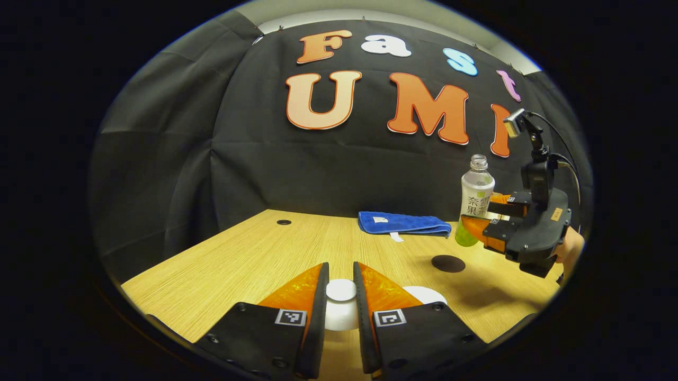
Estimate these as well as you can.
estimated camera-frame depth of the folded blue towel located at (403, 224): 57.9 centimeters
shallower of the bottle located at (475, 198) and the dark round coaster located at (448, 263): the bottle
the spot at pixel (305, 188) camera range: 69.6 centimeters
